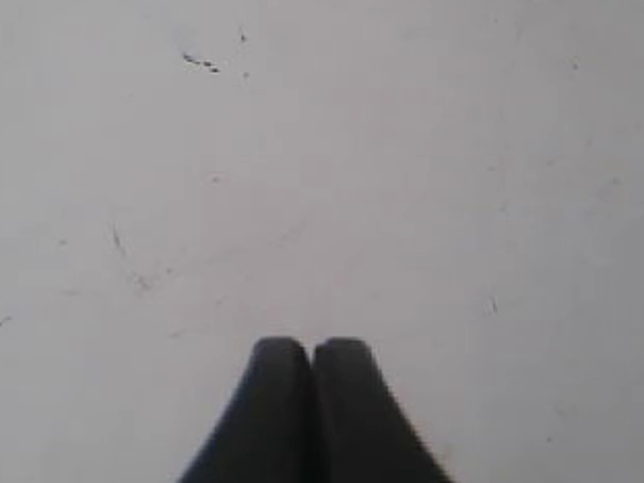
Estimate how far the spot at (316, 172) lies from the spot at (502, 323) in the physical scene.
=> Approximately 6.7 cm
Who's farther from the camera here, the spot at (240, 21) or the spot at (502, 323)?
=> The spot at (240, 21)
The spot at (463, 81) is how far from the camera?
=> Approximately 29.8 cm
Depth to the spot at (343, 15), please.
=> Approximately 31.9 cm
